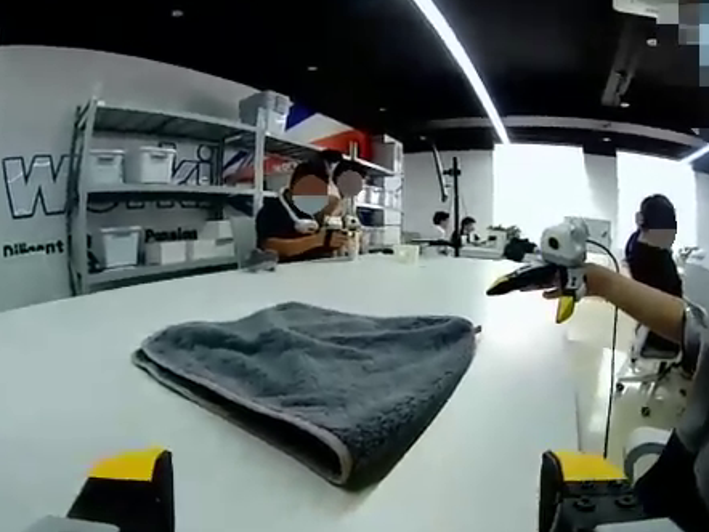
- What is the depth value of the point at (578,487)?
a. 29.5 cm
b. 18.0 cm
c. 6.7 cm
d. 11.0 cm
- c
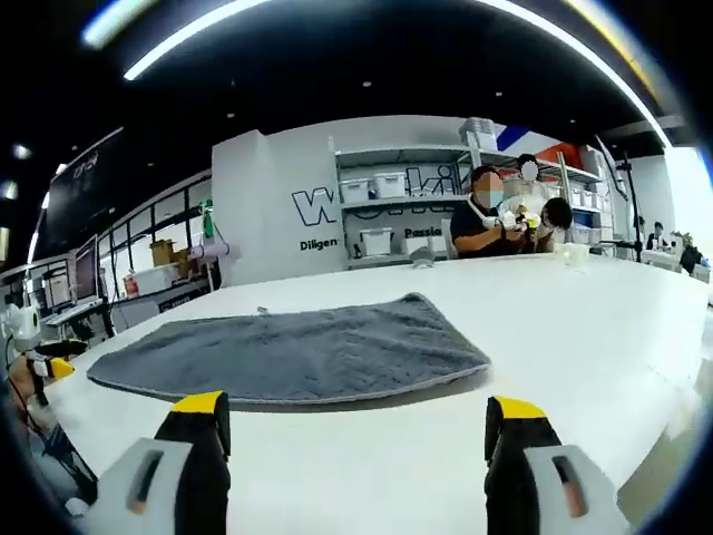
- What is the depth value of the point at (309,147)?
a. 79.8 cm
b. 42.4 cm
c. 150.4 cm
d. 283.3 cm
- d
